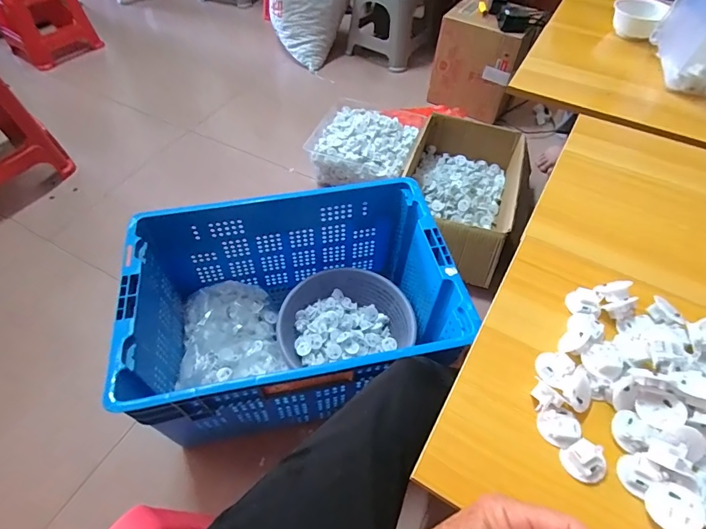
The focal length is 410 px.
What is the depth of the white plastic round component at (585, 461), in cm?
32.2
